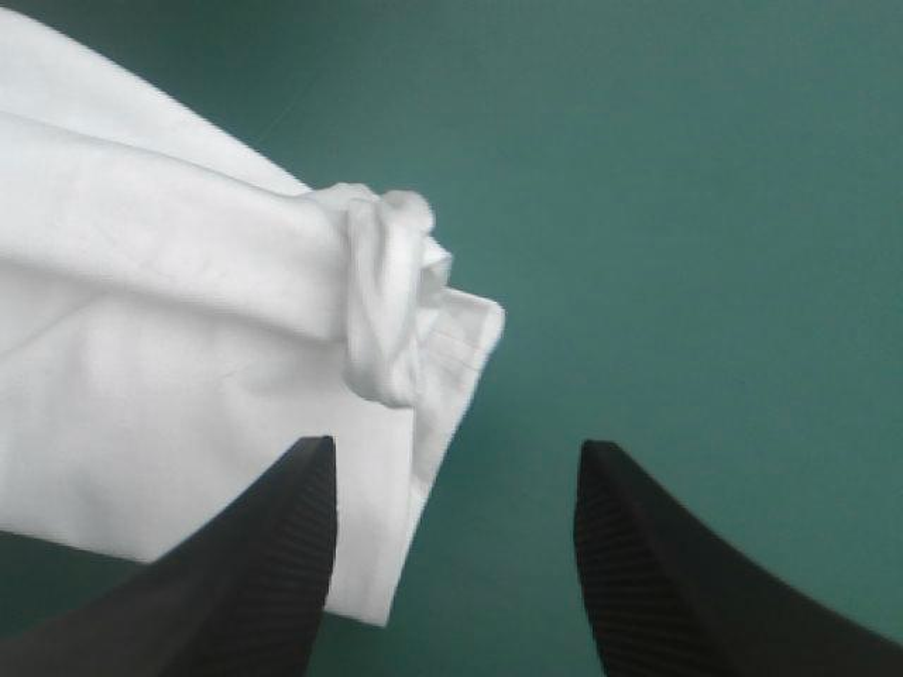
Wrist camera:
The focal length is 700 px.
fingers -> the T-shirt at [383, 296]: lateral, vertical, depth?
0.017 meters to the left / 0.017 meters up / 0.052 meters forward
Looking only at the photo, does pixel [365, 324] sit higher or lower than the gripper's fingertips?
higher
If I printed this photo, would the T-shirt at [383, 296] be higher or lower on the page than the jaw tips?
higher
